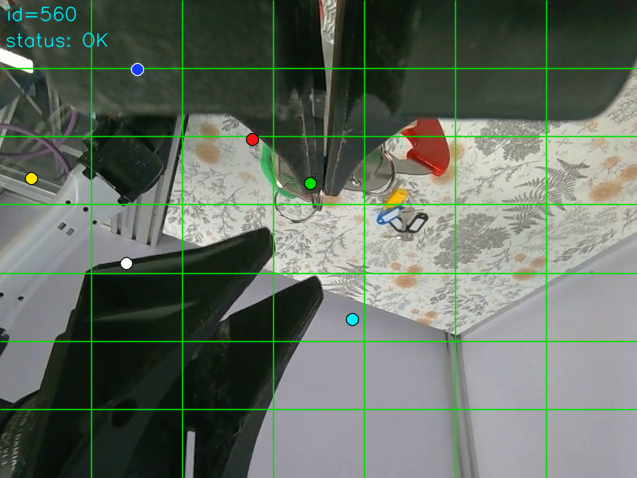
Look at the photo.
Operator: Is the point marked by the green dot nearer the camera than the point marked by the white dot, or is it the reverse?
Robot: point marked by the green dot
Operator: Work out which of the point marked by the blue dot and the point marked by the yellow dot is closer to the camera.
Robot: point marked by the blue dot
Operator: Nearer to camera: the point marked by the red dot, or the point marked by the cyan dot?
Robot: point marked by the red dot
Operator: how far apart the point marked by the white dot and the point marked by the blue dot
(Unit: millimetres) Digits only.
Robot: 146
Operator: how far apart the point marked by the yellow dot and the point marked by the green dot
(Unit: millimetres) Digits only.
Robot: 774
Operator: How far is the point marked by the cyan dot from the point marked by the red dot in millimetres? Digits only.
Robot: 498
